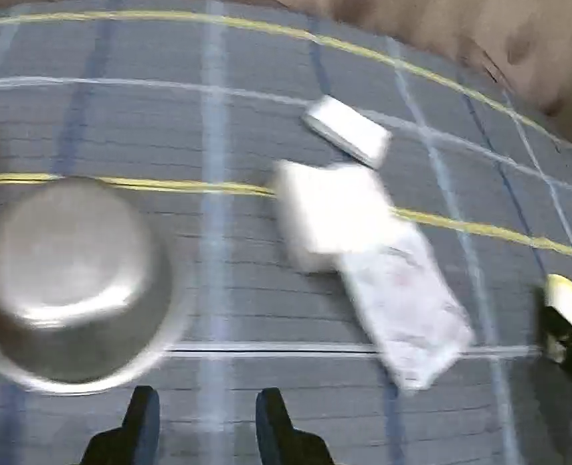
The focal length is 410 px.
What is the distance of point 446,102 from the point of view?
0.444m

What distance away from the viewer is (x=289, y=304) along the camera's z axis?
239mm

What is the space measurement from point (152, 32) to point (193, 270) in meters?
0.257

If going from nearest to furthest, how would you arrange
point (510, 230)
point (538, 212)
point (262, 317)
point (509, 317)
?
point (262, 317) → point (509, 317) → point (510, 230) → point (538, 212)

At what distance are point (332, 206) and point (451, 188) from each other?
16.1cm

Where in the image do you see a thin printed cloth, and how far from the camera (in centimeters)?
[407, 308], 24.3 centimeters

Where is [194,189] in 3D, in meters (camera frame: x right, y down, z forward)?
(-0.060, -0.029, 0.266)

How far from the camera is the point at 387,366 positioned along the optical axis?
0.237 metres

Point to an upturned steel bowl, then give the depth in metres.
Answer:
(76, 285), 0.166 metres

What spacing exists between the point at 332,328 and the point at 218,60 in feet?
0.846

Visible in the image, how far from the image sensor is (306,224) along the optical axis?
9.62 inches

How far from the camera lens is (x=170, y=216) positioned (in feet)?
0.814

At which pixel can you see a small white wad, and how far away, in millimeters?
(347, 129), 327 millimeters

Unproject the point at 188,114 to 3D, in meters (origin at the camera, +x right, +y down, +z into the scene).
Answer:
(-0.072, -0.092, 0.303)

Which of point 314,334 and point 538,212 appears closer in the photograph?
point 314,334

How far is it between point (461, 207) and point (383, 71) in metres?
0.180

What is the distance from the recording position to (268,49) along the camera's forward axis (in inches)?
15.06

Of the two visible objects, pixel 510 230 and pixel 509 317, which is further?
pixel 510 230

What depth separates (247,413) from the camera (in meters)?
0.195

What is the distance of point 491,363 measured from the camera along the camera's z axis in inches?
10.51
